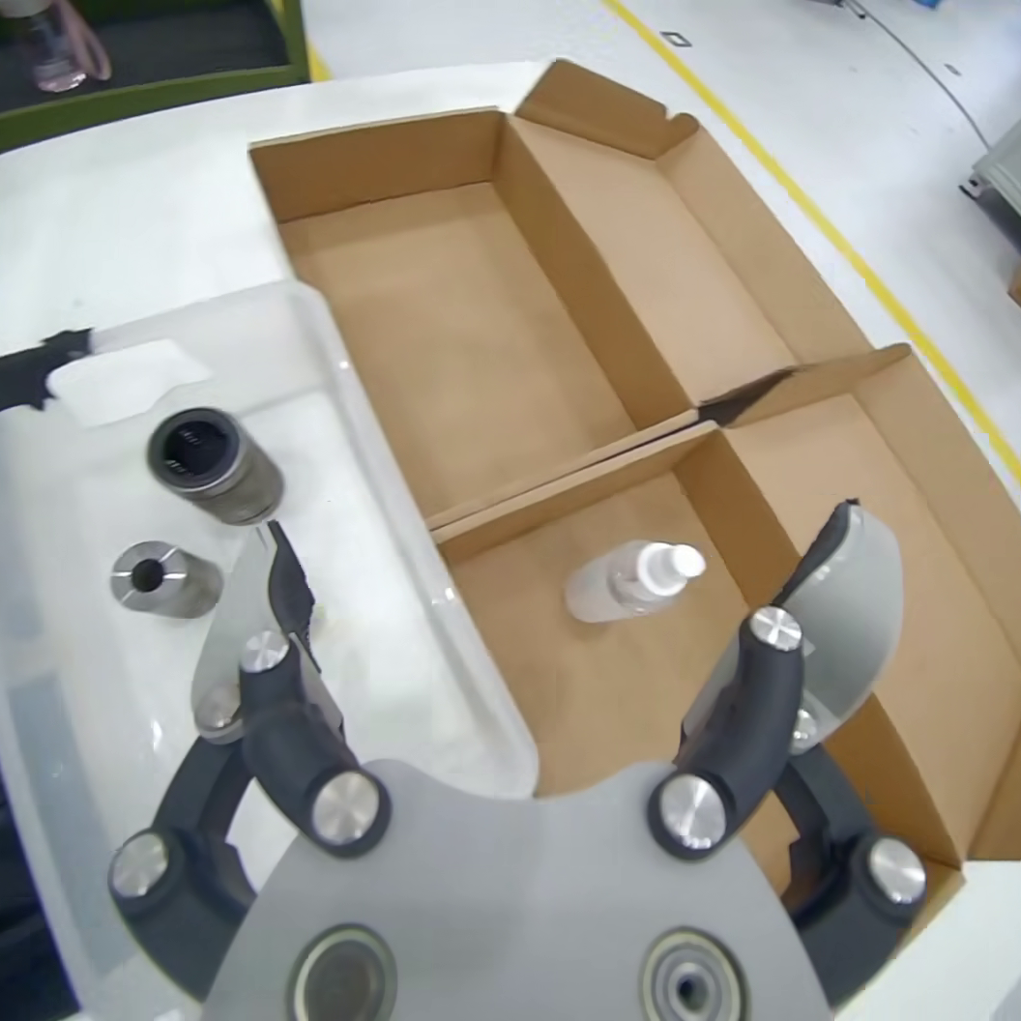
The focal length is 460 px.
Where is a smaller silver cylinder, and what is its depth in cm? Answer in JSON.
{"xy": [162, 579], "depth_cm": 24.9}
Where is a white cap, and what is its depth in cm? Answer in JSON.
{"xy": [665, 568], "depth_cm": 21.0}
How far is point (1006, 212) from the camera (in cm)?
185.1
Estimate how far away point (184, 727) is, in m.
0.26
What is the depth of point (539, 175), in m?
0.38
